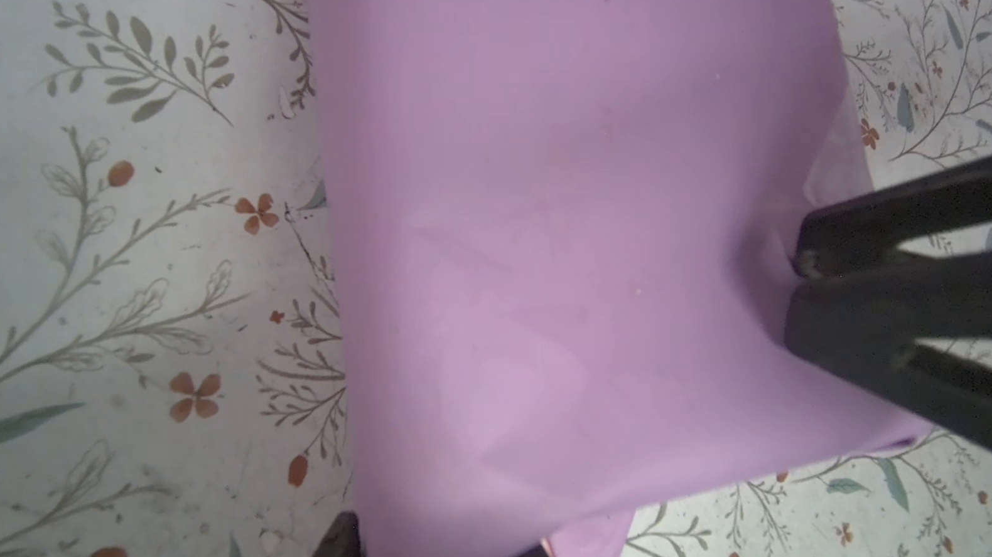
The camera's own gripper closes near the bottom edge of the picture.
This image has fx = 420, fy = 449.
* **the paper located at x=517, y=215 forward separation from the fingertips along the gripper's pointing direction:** 1 centimetre
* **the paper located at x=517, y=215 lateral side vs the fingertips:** Right
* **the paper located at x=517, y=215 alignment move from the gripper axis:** Right by 0.6 inches and up by 2.6 inches
